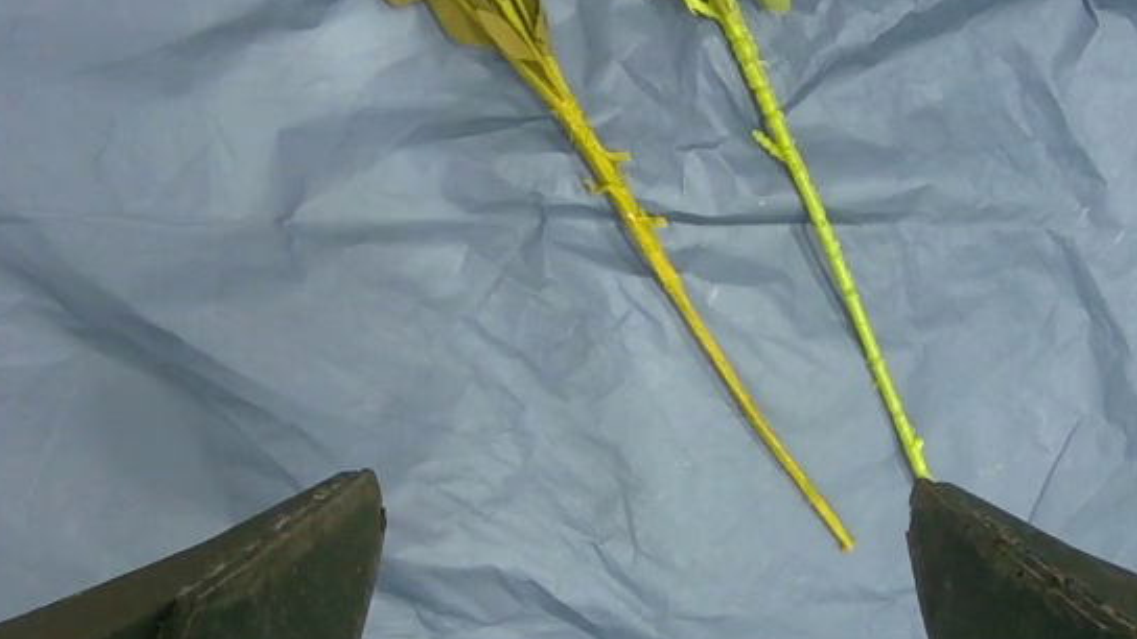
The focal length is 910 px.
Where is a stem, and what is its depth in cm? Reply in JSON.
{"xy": [544, 76], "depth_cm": 27.6}
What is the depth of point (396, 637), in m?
0.290
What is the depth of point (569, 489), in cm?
30.7
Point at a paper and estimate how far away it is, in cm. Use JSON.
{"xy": [230, 257], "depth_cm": 27.9}
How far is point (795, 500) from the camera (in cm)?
32.6
